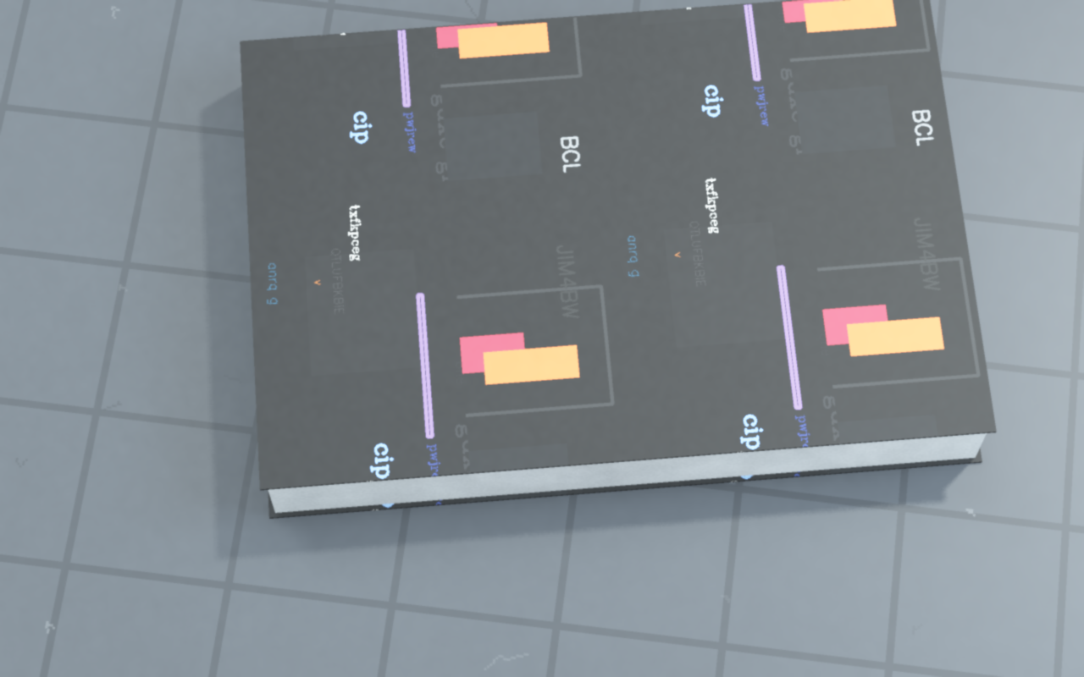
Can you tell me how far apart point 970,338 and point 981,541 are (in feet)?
0.205

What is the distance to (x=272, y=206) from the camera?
2.674 ft

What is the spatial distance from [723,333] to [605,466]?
0.054 m

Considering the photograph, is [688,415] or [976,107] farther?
[976,107]

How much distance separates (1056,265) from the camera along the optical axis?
33.00 inches

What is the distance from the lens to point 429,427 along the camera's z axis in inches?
31.02

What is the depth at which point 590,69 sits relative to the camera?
0.832 meters

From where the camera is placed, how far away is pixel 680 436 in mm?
787

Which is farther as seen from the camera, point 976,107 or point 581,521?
point 976,107

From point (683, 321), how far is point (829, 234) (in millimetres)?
54

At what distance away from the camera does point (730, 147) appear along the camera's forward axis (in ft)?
2.696

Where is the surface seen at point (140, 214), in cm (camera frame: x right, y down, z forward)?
(-12.9, -4.0, 84.6)

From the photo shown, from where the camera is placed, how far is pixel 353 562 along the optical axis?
80.3 cm

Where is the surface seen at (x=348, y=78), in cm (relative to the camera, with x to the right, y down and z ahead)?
(-6.1, -8.2, 83.1)

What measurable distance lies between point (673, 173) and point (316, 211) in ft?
0.367

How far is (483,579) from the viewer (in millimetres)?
801

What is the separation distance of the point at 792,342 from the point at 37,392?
23.6 centimetres

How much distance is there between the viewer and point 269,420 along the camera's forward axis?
2.589ft

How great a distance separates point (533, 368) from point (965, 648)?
0.155m

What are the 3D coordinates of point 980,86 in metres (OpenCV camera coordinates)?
(0.144, -0.083, 0.862)
